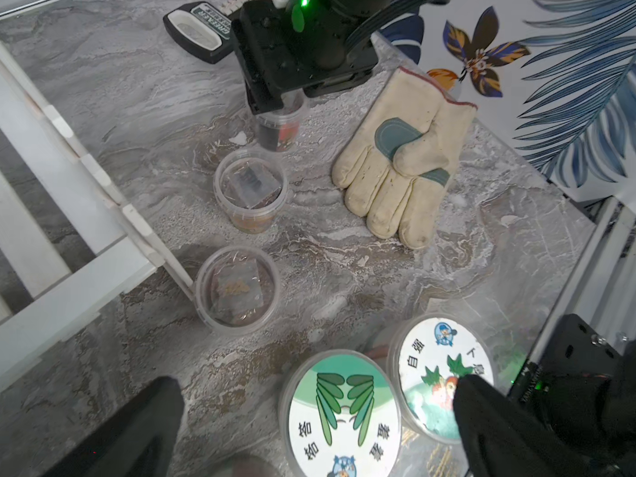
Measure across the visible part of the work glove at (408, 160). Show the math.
Real size ≈ 13.4 cm
Edges: (353, 136), (450, 178)
Apparent size = √((450 - 353)² + (178 - 136)²) = 106 px
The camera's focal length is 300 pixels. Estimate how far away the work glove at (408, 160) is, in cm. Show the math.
Depth = focal length · real size / apparent size = 300 · 13.4 / 106 = 37.9 cm
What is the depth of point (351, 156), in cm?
37.4
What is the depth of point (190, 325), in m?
0.284
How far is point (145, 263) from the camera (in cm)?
16.3
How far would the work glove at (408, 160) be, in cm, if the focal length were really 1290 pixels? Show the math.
Depth = focal length · real size / apparent size = 1290 · 13.4 / 106 = 163.1 cm
